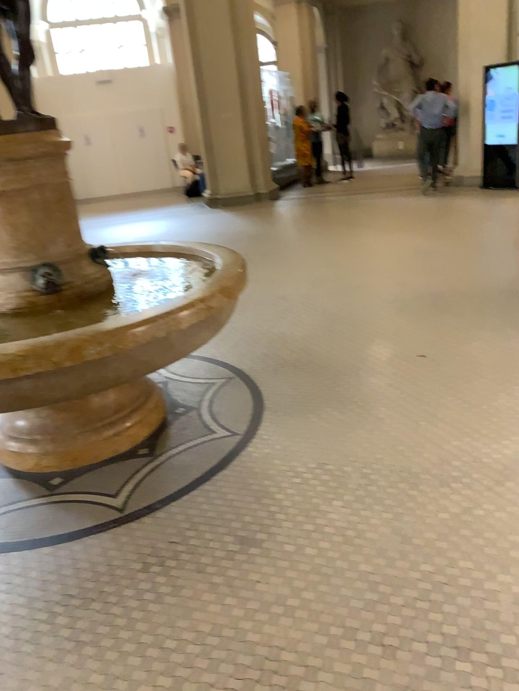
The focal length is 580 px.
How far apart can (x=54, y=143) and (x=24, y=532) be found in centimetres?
165

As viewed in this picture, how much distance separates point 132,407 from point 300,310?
6.36ft

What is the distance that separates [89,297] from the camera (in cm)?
271

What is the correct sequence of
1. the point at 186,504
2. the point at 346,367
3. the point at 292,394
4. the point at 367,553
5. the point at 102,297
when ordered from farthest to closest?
the point at 346,367 → the point at 292,394 → the point at 102,297 → the point at 186,504 → the point at 367,553

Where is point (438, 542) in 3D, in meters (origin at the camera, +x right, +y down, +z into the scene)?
(0.62, 0.69, 2.01)

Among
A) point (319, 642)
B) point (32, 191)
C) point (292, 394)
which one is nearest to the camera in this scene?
point (319, 642)

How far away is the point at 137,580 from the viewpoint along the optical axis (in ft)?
6.56

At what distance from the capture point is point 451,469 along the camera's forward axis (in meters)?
2.38

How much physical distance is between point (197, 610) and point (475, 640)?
84cm

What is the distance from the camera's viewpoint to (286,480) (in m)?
2.45

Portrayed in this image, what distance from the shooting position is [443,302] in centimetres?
437

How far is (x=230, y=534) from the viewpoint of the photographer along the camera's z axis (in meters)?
2.17

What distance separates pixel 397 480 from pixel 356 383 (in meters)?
0.94

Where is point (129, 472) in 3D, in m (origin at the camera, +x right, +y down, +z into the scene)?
(-0.60, 0.59, 2.64)

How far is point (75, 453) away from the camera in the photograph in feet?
8.93

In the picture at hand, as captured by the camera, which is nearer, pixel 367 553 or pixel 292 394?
pixel 367 553

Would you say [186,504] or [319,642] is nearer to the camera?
[319,642]

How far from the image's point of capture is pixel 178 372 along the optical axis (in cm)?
354

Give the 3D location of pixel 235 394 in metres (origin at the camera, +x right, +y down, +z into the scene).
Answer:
(-0.14, 0.29, 3.27)

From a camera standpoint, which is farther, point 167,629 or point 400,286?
point 400,286

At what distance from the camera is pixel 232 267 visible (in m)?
2.76

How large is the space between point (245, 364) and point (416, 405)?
3.80 ft

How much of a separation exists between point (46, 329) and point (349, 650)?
177 centimetres
